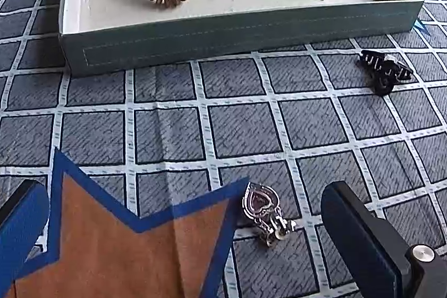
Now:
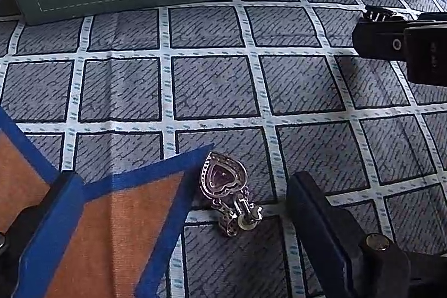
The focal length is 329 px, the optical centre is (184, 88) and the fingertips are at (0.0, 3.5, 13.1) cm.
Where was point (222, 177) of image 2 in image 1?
[259, 201]
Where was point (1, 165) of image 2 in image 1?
[70, 204]
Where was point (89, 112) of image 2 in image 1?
[144, 155]
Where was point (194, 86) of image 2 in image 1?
[229, 130]
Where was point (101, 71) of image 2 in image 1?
[149, 120]
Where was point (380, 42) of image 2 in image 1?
[372, 82]
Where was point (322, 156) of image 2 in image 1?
[333, 179]
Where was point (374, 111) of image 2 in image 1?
[372, 140]
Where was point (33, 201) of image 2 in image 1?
[104, 232]
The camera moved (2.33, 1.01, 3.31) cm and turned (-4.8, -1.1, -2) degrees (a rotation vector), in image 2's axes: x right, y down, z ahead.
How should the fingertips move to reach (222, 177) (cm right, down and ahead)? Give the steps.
In image 1: (259, 201)
Lens distortion: too large to triangulate
Depth by eye ≈ 12.1 cm
Right of the camera = (x − centre x) × depth / focal length = (222 − 184) × 12.1 / 329 = 1.4 cm
Down from the camera = (y − centre y) × depth / focal length = (177 − 88) × 12.1 / 329 = 3.3 cm
From the fingertips = (right, down, depth) − fingertips = (1.4, 3.3, 12.1) − (0.0, 3.5, 13.1) = (1.4, -0.2, -1.0) cm
Between the fingers? yes
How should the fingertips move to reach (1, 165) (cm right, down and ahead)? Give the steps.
In image 1: (70, 204)
Lens distortion: too large to triangulate
Depth by eye ≈ 12.5 cm
Right of the camera ≈ -8.0 cm
Down from the camera ≈ 3.4 cm
From the fingertips = (right, down, depth) − fingertips = (-8.0, 3.4, 12.5) − (0.0, 3.5, 13.1) = (-8.0, -0.1, -0.6) cm
Between the fingers? no
